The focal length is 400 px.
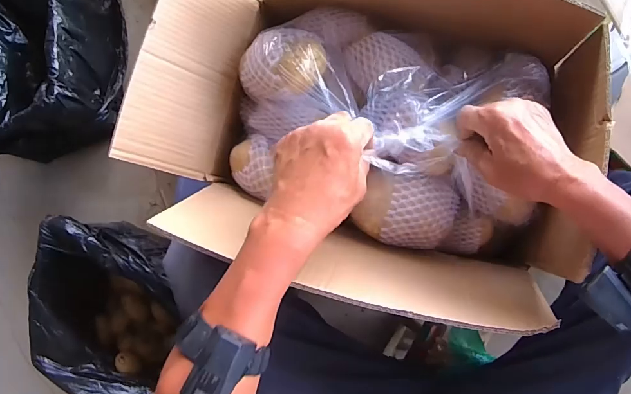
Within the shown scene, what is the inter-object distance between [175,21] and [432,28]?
1.092ft

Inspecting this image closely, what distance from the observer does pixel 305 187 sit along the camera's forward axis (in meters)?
0.325

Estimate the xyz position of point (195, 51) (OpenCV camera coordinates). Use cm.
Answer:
(-15.1, -17.6, 45.2)

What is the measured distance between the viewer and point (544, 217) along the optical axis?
0.427 m

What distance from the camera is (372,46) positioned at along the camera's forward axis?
17.49 inches

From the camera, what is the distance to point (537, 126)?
0.316 meters

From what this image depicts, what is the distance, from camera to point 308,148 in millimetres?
339

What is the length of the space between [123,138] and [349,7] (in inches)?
13.41

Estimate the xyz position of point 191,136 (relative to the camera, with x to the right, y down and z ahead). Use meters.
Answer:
(-0.155, -0.072, 0.474)

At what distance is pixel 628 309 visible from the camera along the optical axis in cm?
25.2

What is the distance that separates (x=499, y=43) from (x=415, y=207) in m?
0.255

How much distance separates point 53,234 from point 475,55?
0.756 metres

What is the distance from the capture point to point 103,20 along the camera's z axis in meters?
0.795

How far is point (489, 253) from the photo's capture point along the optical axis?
1.515 ft

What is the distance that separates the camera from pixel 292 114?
1.525 ft

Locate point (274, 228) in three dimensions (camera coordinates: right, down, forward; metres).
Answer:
(-0.033, 0.026, 0.321)
